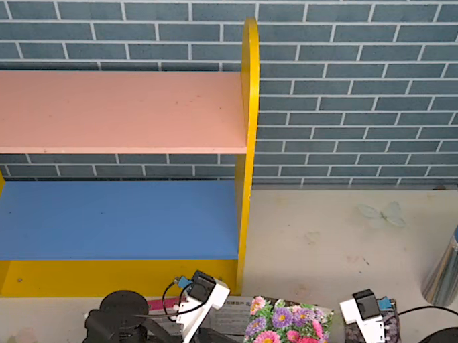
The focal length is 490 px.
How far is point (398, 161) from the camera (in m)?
1.221
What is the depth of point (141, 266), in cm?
108.0
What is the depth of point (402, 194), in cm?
124.3
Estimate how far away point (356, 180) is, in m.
1.270
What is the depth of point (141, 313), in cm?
57.1
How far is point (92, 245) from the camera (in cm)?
92.7
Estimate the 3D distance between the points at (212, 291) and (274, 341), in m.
0.116
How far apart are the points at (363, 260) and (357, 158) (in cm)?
26.6
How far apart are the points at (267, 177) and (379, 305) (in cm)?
66.3
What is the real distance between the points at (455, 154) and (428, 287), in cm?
38.2
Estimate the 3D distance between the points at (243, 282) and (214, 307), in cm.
42.1
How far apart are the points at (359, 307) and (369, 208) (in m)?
0.621
